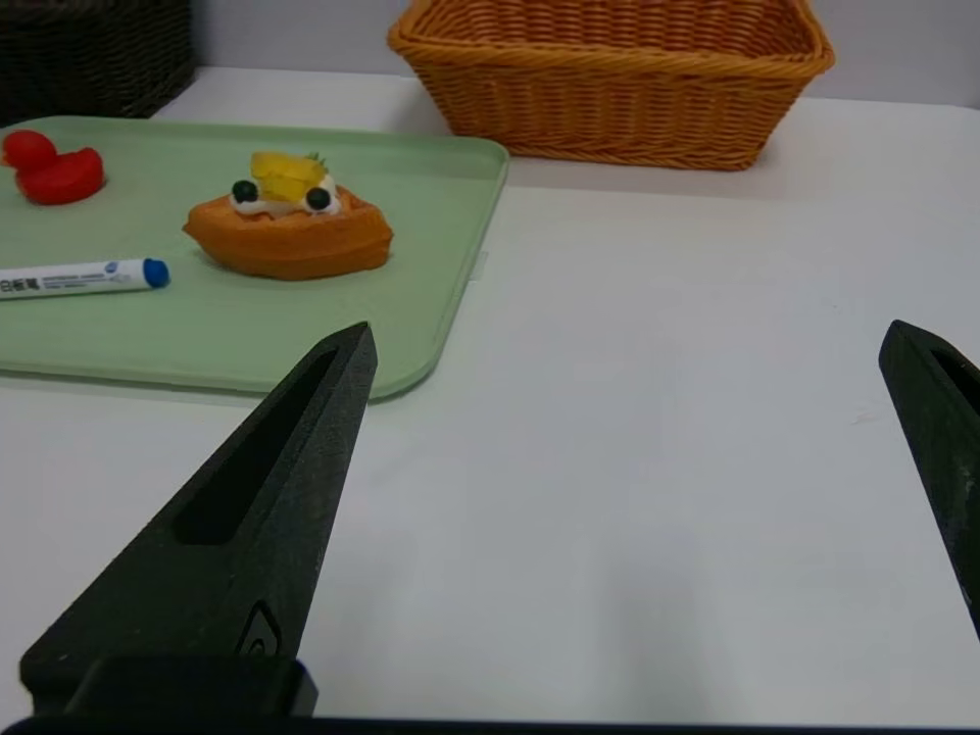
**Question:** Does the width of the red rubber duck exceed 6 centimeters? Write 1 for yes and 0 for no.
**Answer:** 0

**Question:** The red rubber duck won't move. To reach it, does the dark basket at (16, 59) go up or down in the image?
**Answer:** down

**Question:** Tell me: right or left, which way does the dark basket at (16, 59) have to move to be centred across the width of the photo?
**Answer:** right

